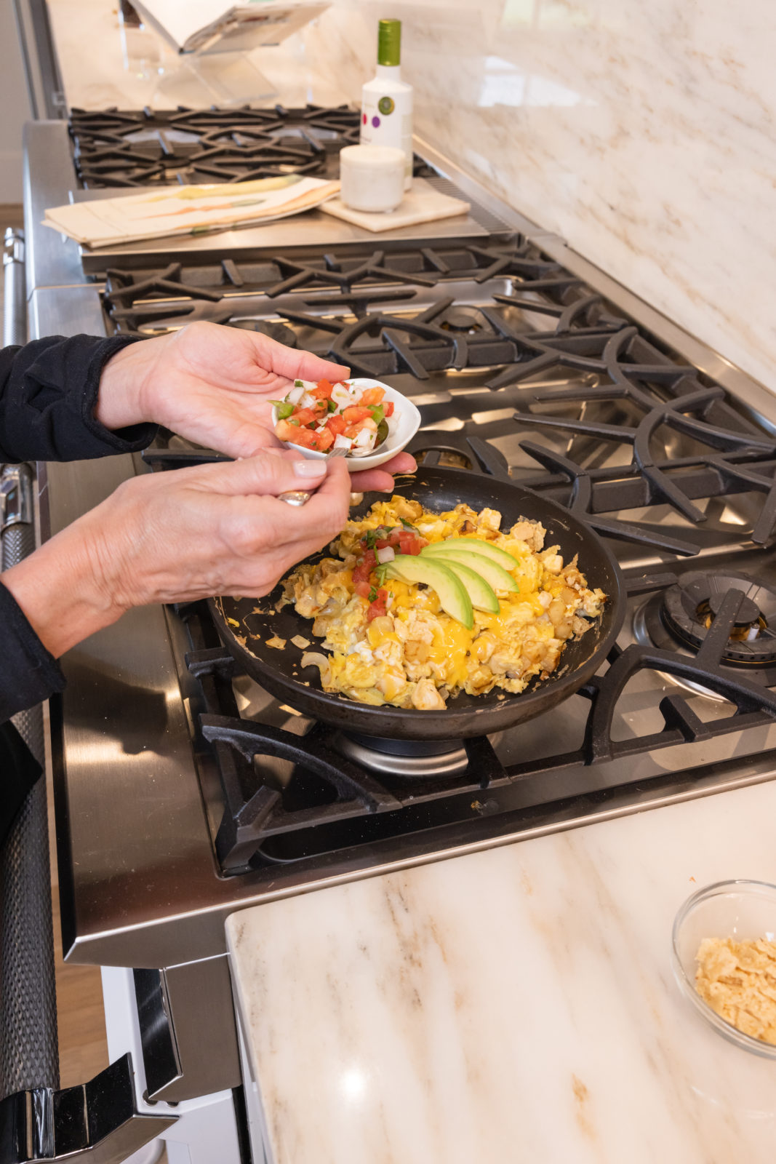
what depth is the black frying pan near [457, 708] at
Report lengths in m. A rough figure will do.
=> Roughly 0.78 m.
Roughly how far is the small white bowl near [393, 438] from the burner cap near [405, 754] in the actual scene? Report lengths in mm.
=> ~264 mm
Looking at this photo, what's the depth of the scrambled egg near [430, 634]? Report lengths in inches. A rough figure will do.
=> It's 33 in away.
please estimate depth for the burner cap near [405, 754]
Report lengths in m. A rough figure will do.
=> The camera is 0.82 m from the burner cap near [405, 754].
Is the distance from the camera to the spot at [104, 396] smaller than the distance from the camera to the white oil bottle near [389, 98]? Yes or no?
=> Yes.
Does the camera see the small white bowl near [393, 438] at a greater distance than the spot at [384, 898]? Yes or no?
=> Yes.
